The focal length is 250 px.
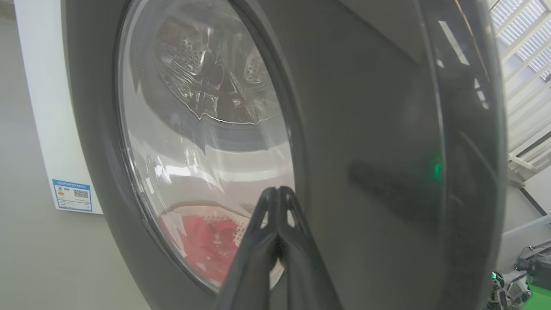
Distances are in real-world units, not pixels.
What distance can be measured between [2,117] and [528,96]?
3.220 metres

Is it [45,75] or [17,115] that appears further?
[17,115]

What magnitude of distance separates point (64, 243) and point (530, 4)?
2529 millimetres

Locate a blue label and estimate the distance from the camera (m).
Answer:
(71, 195), 0.538 m

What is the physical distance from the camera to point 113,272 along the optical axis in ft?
1.950

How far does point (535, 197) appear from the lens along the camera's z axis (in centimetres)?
240.5

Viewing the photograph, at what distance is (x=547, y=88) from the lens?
196.0 cm

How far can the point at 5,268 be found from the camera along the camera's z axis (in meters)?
0.511

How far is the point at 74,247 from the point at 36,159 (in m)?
0.309

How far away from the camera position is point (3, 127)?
2.408 feet

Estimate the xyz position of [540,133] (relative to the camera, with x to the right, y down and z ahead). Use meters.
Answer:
(2.514, -0.212, 2.258)

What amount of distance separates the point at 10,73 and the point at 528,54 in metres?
2.932

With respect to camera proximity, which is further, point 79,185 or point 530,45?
point 530,45

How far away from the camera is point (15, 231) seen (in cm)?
56.9

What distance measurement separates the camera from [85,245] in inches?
24.08

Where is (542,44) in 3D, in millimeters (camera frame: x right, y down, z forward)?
(1860, -780, 1669)

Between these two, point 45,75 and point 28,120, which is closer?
point 45,75

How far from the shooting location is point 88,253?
23.74 inches
